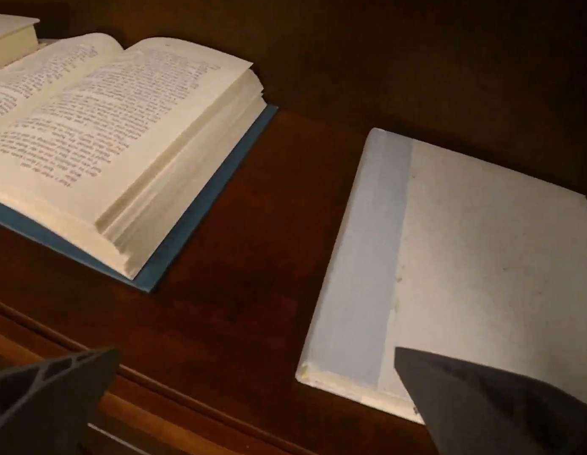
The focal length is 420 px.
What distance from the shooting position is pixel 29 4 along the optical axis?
0.407m

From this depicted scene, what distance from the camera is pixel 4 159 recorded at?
22.6 cm

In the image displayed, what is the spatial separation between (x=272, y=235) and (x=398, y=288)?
0.301 ft

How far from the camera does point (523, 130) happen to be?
1.121 feet

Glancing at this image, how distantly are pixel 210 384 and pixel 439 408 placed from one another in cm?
14.3

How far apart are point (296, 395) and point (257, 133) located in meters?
0.234

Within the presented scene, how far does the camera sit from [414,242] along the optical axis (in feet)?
0.892

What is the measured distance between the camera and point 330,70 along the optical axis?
0.362 meters

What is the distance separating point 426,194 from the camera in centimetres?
31.0

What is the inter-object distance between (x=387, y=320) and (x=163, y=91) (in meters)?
0.233

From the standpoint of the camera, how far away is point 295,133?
378 mm

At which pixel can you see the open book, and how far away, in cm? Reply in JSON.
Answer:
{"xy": [86, 130], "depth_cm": 25.8}

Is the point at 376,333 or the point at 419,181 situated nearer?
the point at 376,333

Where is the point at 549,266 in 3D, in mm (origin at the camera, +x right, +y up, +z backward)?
(175, -26, -276)

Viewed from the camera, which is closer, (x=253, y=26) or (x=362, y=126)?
(x=253, y=26)

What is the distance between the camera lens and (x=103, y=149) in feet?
0.816

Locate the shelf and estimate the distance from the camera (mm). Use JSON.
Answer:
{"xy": [248, 283], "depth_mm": 254}

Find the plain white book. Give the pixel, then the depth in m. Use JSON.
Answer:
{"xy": [483, 274], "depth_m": 0.261}

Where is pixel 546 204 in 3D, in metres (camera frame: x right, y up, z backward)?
(0.204, 0.019, -0.327)

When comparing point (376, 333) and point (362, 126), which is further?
point (362, 126)
